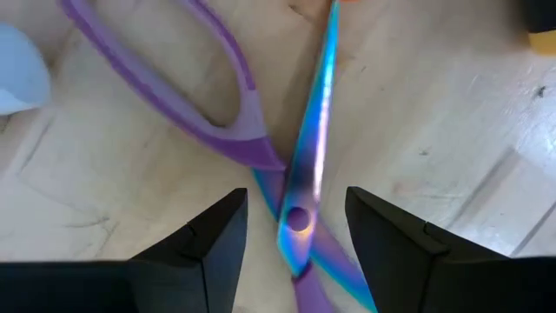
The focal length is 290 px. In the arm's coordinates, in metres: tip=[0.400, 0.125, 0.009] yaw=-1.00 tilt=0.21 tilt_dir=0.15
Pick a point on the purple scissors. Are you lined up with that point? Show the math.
Purple scissors: at (261, 130)
Spot straight below the gripper: (300, 194)
Offset right in the picture ≈ -0.017 m
Offset up in the picture ≈ 0.027 m
Picture right, in the arm's axes = (cos(yaw), sin(yaw)) = (cos(-1.00), sin(-1.00)) = (0.540, -0.841)
Picture up, in the arm's axes = (-sin(yaw), cos(yaw)) = (0.841, 0.540)
Move = offset right * picture right + offset up * picture up = -0.017 * (0.540, -0.841) + 0.027 * (0.841, 0.540) = (0.014, 0.029) m
New position = tip + move = (0.400, 0.125) + (0.014, 0.029) = (0.414, 0.154) m
Distance to move = sqrt(0.014^2 + 0.029^2) = 0.032 m
Lined up (within 0.02 m)? 0.032 >= 0.02, so no
